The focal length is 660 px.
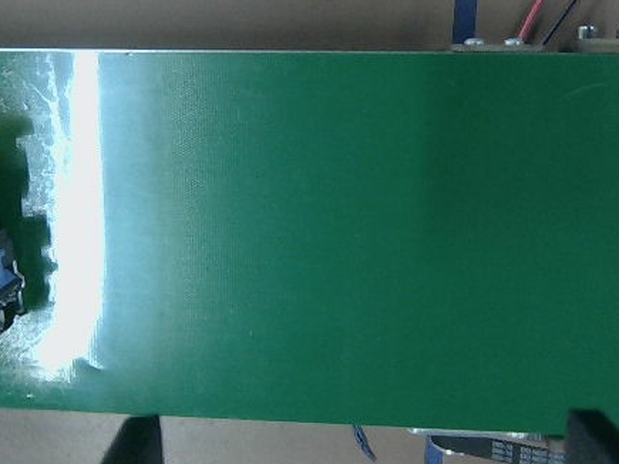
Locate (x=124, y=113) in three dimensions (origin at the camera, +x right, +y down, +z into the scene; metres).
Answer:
(-0.072, -0.046, 0.256)

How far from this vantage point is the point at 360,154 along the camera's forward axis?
0.825 ft

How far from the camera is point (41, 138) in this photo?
262mm

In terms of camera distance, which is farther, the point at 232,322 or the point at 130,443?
the point at 232,322

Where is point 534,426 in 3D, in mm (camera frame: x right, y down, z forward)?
(89, 77, 267)

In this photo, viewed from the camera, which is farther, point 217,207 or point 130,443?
point 217,207

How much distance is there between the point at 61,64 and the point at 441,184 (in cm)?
15.4

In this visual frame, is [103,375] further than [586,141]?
Yes

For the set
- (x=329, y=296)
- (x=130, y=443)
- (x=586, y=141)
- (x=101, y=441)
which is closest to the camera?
(x=130, y=443)

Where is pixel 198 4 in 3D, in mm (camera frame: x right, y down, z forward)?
(-53, -109, 311)

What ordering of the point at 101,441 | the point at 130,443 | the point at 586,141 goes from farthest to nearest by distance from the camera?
1. the point at 101,441
2. the point at 586,141
3. the point at 130,443

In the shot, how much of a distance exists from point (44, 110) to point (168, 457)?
0.670 ft

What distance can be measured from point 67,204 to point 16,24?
11.5 cm

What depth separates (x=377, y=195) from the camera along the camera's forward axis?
25.5 cm

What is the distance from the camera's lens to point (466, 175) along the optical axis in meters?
0.250

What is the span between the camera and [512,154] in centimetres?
24.6

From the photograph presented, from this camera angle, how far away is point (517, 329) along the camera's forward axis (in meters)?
0.261

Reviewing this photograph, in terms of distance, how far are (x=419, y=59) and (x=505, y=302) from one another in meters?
0.100

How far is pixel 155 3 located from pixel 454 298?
19.5 centimetres

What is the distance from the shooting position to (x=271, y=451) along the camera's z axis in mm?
362

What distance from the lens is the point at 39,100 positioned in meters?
0.258

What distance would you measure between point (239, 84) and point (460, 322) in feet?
0.413

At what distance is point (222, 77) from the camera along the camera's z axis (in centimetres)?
24.9
